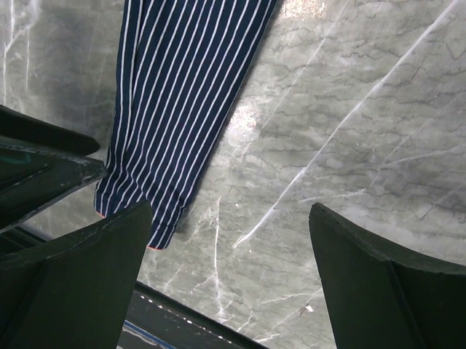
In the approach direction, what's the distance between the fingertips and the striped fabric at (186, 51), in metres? 0.105 m
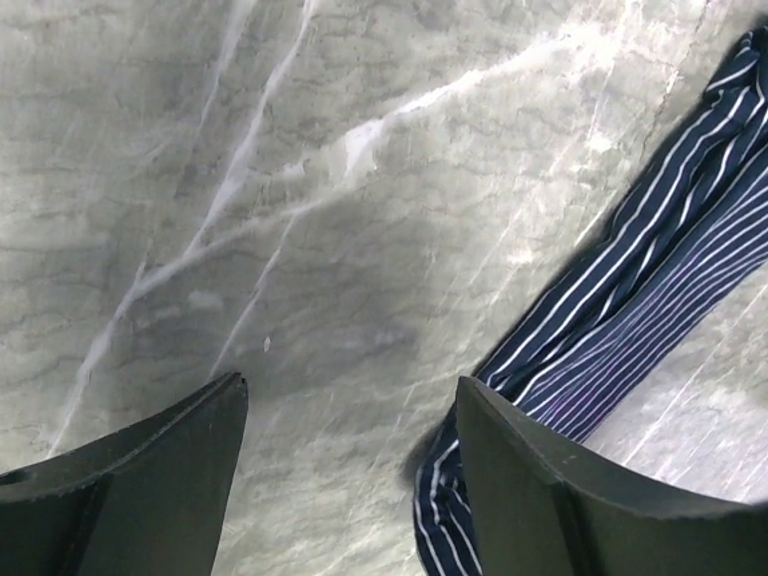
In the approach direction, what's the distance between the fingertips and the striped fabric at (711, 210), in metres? 0.088 m
